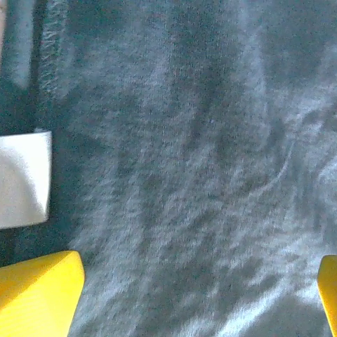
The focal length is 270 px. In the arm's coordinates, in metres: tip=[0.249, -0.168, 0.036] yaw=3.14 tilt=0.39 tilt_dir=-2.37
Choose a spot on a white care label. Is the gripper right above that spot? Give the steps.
White care label: at (10, 179)
Where the gripper would land: (183, 238)
Offset right in the picture ~ -0.062 m
Offset up in the picture ~ 0.030 m
Picture right, in the arm's axes = (cos(yaw), sin(yaw)) = (cos(3.14), sin(3.14)) = (-1.000, 0.002)
Picture up, in the arm's axes = (-sin(yaw), cos(yaw)) = (-0.002, -1.000)
Move = offset right * picture right + offset up * picture up = -0.062 * (-1.000, 0.002) + 0.030 * (-0.002, -1.000) = (0.062, -0.030) m
New position = tip + move = (0.249, -0.168) + (0.062, -0.030) = (0.311, -0.198) m
Distance to move = sqrt(0.062**2 + (-0.030)**2) = 0.069 m
Lined up (within 0.02 m)? 0.069 >= 0.02, so no
